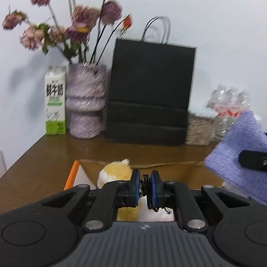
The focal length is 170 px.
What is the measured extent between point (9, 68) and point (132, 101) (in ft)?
1.87

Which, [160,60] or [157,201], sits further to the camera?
[160,60]

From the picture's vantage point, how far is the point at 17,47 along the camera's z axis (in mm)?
549

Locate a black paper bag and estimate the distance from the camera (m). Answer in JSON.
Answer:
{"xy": [149, 105], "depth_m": 0.534}

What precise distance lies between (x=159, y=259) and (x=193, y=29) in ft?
2.28

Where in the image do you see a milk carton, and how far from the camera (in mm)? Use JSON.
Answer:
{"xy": [55, 110], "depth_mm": 547}

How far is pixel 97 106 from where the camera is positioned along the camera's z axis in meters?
0.53

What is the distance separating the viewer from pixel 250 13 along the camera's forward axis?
49.5 centimetres

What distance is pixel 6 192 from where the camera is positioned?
26.9 cm

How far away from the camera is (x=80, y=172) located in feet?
0.91

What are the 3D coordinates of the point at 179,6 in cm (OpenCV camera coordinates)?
(16.4, -47.8, 51.2)

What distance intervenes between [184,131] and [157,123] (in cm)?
10.1

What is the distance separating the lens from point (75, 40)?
398 millimetres

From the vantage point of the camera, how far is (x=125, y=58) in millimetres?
492

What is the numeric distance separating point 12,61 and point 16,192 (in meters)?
0.59

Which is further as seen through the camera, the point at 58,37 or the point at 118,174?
the point at 58,37

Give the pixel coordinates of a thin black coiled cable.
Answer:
[150,202]

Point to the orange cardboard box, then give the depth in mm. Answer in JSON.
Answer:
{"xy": [72, 175], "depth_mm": 247}

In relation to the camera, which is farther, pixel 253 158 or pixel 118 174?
pixel 118 174

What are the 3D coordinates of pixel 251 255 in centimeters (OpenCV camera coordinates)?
(3.5, 3.8, 3.4)

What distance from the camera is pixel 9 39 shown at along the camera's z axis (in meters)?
0.53

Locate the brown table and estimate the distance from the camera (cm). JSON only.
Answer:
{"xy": [54, 152], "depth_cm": 45.5}
